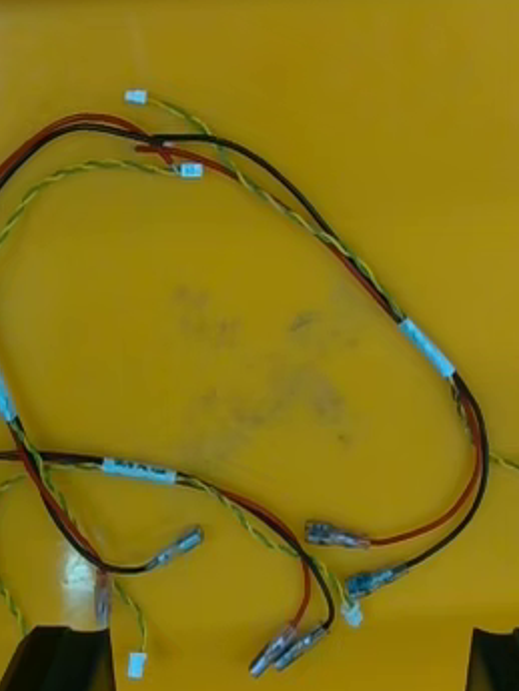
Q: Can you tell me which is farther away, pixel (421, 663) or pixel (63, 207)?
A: pixel (421, 663)
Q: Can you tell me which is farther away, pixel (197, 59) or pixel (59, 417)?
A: pixel (59, 417)
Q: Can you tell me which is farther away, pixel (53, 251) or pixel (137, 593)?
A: pixel (137, 593)
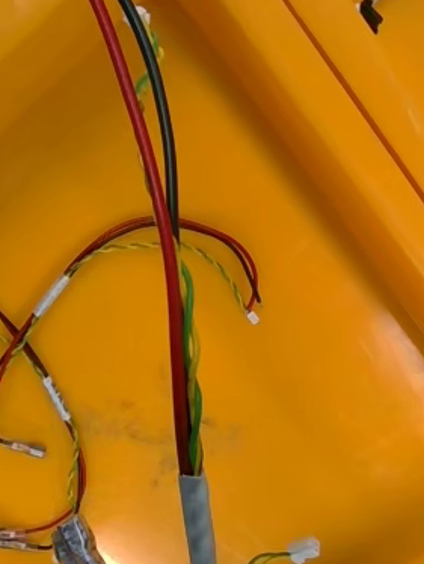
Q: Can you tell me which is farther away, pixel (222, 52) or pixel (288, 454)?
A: pixel (288, 454)
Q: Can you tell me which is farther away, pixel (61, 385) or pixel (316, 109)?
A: pixel (61, 385)
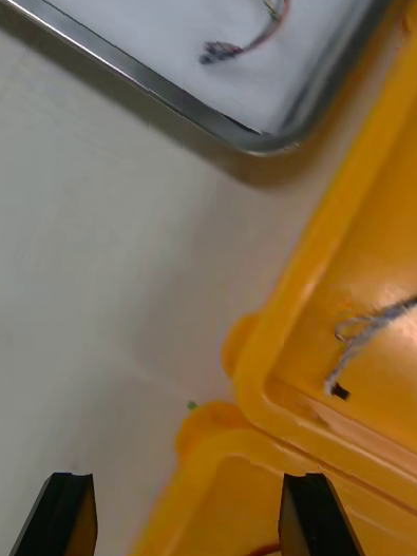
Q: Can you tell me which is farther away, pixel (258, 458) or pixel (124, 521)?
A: pixel (124, 521)
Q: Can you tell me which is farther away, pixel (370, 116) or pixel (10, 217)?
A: pixel (10, 217)
